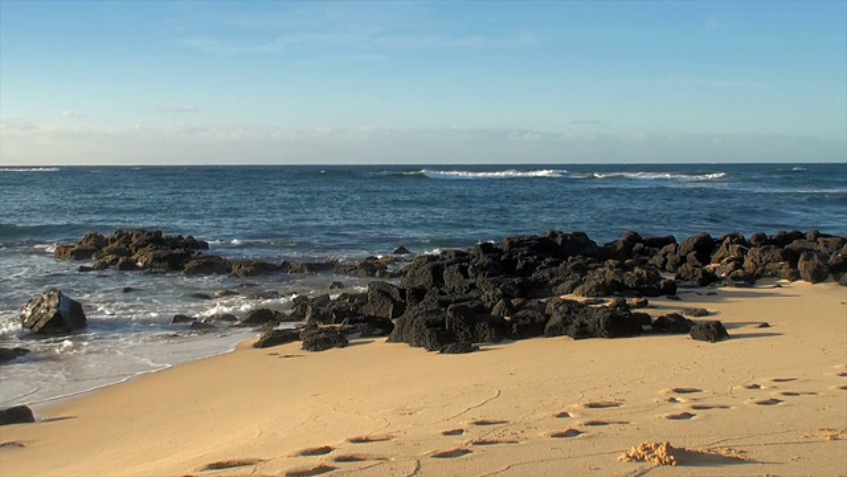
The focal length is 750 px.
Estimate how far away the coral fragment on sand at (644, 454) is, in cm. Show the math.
Opposite edges: (618, 457), (677, 457)
Physical span ≈ 37.4 cm
Span in pixels = 677 − 618 = 59 px
Depth = focal length × physical span / span in pixels = 750 × 37.4 / 59 = 475.4 cm
